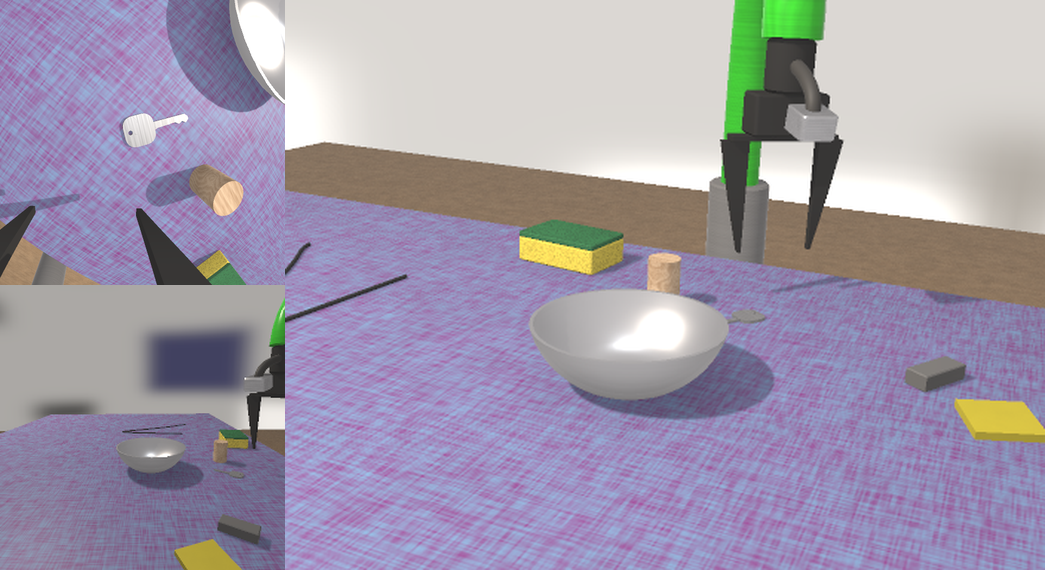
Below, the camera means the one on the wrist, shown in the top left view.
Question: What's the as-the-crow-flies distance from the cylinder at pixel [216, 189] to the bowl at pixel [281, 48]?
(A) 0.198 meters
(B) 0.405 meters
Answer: A

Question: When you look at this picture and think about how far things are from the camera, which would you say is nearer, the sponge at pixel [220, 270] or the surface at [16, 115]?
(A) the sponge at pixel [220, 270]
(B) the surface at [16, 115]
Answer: B

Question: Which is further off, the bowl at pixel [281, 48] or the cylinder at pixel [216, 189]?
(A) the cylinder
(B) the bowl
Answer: B

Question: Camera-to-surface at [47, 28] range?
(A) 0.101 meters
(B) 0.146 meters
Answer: B

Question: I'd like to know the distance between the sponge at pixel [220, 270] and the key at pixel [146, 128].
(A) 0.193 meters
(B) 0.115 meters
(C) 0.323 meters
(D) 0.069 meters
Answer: A

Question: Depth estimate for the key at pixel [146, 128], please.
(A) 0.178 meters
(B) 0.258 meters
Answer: A

